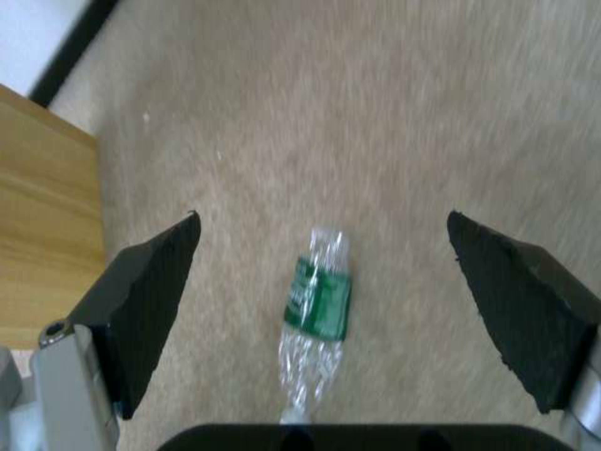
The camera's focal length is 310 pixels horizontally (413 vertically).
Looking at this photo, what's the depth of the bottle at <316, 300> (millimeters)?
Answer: 293 mm
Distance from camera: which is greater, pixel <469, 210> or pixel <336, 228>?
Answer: pixel <336, 228>
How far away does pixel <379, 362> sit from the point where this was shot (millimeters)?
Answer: 287 mm
